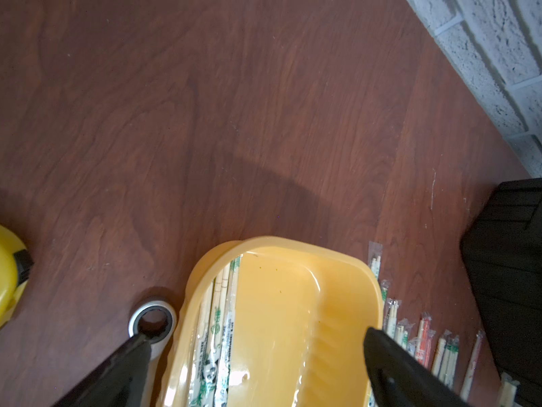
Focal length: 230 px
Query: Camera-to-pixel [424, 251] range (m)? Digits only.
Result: 0.339
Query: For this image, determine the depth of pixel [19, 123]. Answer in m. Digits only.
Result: 0.131
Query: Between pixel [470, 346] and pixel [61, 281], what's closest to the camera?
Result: pixel [61, 281]
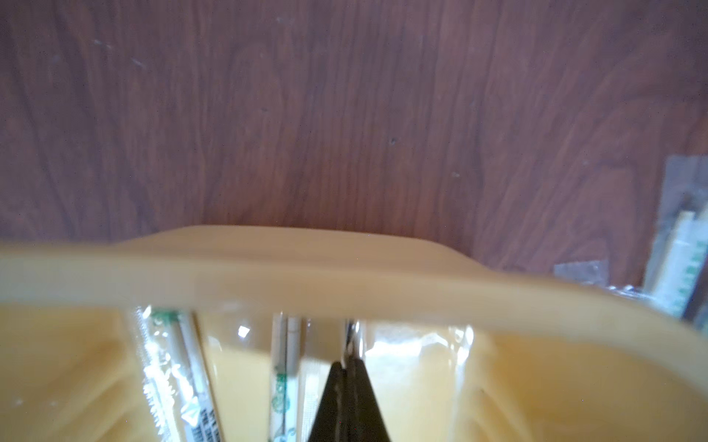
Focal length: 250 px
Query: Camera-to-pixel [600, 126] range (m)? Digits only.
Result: 0.087
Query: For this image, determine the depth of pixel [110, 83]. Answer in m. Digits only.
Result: 0.082
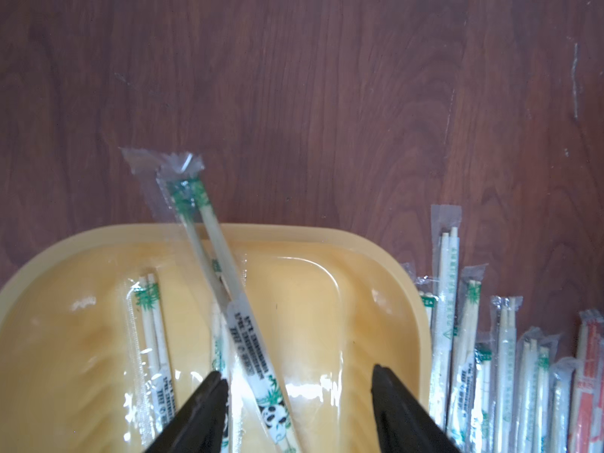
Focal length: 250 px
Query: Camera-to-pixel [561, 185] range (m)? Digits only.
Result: 0.193
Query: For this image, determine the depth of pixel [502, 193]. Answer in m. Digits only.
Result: 0.185
